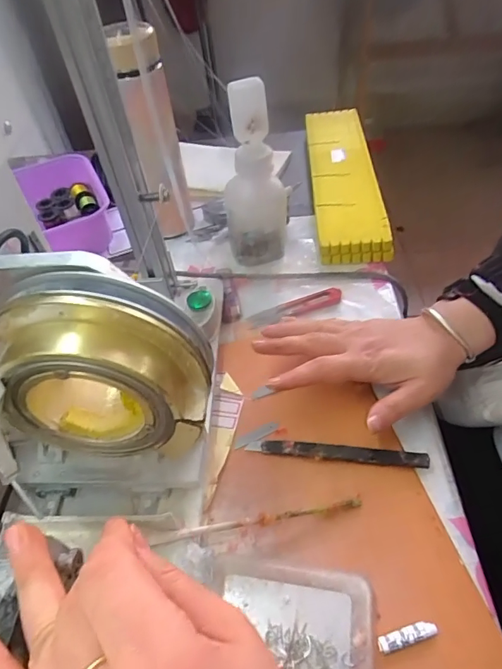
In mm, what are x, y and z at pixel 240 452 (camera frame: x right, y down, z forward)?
(-9, 96, 375)

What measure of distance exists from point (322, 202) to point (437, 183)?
1.803 metres

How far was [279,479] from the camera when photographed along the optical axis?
1.165 ft

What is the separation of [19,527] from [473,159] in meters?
2.367

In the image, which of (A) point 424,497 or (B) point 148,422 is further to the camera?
(A) point 424,497

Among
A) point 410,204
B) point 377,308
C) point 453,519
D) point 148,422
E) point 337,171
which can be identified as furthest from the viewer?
point 410,204

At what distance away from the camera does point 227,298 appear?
1.608 feet

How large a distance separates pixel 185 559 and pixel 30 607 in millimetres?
146

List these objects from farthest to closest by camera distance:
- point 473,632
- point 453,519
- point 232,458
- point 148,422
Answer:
1. point 232,458
2. point 453,519
3. point 473,632
4. point 148,422

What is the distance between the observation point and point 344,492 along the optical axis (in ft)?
1.130

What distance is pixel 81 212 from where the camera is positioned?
2.033 feet

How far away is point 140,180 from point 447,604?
0.381 m

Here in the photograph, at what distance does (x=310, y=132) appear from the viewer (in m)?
0.703

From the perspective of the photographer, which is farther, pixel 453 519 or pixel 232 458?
pixel 232 458

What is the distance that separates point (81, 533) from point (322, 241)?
0.375m

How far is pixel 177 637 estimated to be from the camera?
0.474 feet

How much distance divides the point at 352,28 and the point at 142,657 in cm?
177.8

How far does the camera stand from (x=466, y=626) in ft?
0.915

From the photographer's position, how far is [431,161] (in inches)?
82.45

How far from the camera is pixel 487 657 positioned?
267mm

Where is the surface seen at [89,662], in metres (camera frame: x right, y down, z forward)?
(-0.051, 0.104, 0.145)

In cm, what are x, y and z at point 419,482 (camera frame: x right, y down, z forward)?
(12.6, 11.0, 34.2)

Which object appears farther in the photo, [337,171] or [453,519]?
[337,171]
